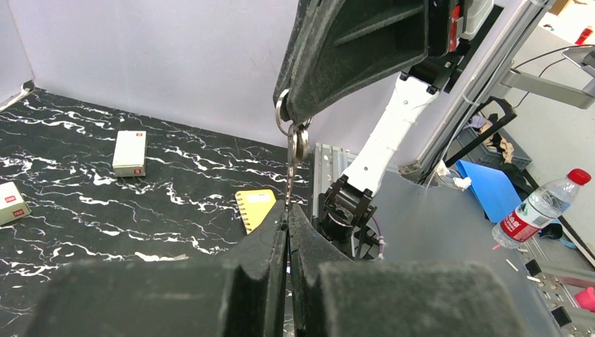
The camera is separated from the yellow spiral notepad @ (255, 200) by 62.9 cm.
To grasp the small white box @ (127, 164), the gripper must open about 5.7 cm.
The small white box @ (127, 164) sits 58.9 cm from the camera.
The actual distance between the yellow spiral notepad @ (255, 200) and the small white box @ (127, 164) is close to 25.9 cm.
